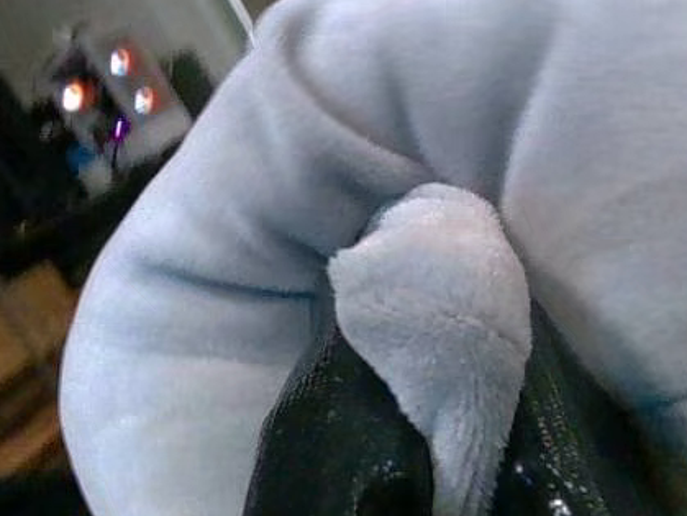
(1) Tell me the distance between the camera and point column 581, row 218. Report lengths in centimeters.
Solution: 7.8 cm
(2) Is point column 535, row 181 or is point column 179, row 382 the farther one from the camera?
Solution: point column 179, row 382
(3) How far does point column 282, row 177 lie from the point of view of this shot? Report lengths in centimeters.
Solution: 9.8 cm
